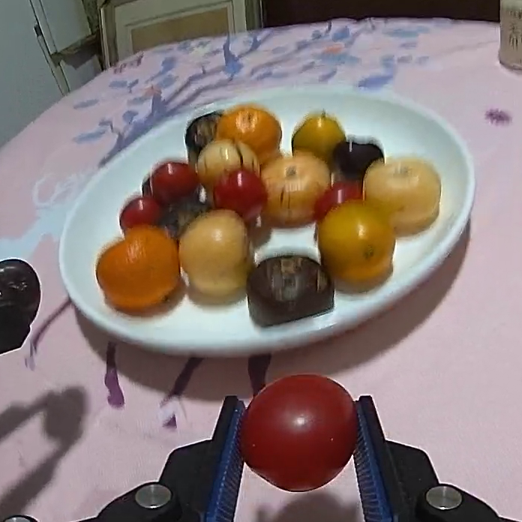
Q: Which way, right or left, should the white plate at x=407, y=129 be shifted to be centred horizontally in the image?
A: left
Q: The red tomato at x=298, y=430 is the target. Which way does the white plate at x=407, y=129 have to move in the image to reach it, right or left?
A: left
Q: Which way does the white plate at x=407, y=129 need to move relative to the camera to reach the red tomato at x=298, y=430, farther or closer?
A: closer
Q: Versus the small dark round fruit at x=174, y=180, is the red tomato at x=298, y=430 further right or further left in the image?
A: right
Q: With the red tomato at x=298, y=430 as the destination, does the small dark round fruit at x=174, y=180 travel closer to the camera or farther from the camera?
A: closer
